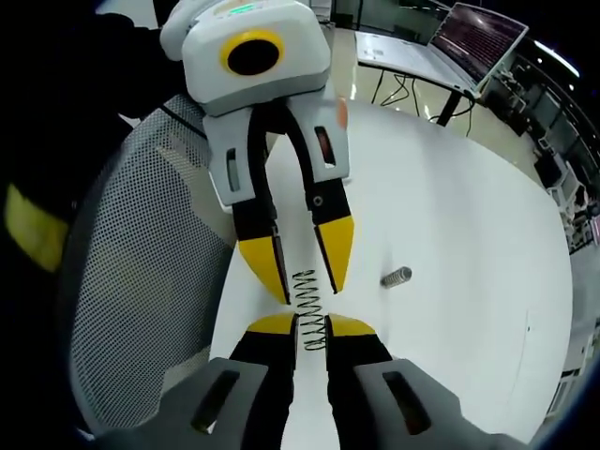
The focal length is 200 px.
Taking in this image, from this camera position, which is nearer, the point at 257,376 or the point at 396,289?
the point at 257,376

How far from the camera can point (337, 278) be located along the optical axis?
4.73 inches

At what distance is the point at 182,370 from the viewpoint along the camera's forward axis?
16.9 cm

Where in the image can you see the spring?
(307, 305)

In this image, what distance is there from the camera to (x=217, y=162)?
10.6 centimetres

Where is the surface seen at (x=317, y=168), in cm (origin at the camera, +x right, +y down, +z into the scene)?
(0.6, -3.4, 10.8)

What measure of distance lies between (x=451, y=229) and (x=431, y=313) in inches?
5.42

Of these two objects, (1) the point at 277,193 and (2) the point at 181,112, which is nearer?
(2) the point at 181,112

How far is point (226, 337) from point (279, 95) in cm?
24.1

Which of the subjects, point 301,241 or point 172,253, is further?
point 301,241

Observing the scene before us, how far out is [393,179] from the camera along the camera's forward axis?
0.291 metres

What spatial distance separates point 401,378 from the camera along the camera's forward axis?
0.153ft

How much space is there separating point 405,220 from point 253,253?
8.94 inches

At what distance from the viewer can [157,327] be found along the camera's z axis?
0.517 ft

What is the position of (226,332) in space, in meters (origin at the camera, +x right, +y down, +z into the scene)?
(-0.096, 0.123, 0.197)

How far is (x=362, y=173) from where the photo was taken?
29.3cm

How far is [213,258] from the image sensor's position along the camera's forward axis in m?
0.240

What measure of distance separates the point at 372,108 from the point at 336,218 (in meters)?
0.404
